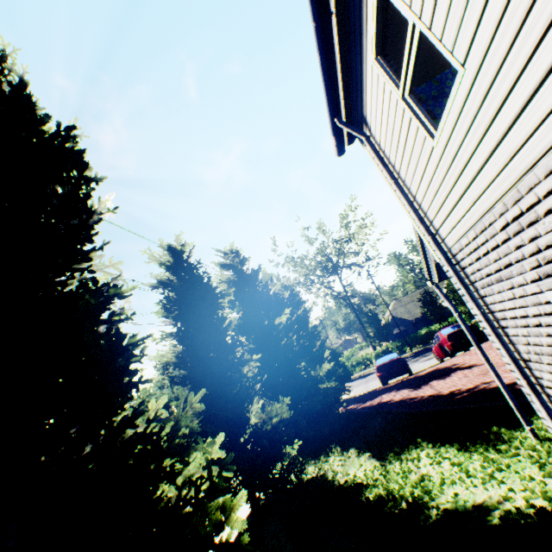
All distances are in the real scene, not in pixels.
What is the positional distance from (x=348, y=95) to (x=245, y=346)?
733 centimetres

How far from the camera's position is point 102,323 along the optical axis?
480 centimetres

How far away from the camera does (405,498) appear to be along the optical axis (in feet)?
17.7

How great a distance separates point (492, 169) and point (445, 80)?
4089mm

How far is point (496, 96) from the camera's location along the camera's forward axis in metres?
2.14

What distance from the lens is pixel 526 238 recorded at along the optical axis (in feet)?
8.44

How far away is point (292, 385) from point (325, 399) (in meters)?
1.65

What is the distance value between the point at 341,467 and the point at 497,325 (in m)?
6.61

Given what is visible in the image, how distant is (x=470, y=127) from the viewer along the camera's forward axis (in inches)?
101

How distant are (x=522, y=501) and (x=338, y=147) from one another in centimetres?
678

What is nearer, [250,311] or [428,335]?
[250,311]

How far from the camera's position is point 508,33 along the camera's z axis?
182 cm

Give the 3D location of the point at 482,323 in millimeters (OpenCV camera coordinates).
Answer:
(3283, 747, 4387)

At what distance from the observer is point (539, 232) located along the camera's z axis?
239cm

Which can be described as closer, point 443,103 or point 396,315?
point 443,103

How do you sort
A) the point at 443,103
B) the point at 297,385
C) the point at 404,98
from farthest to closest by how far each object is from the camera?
the point at 297,385, the point at 443,103, the point at 404,98

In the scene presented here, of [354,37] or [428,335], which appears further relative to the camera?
[428,335]

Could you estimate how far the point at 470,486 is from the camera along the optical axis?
15.9 ft

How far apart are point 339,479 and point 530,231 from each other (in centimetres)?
782

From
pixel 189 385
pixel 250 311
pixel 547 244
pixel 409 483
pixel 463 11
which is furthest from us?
pixel 250 311

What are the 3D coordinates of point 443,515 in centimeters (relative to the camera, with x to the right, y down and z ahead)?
(278, 396, 457)

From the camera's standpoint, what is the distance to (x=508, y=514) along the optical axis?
3.76 metres

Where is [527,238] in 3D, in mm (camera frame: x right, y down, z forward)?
(2334, -348, 2562)
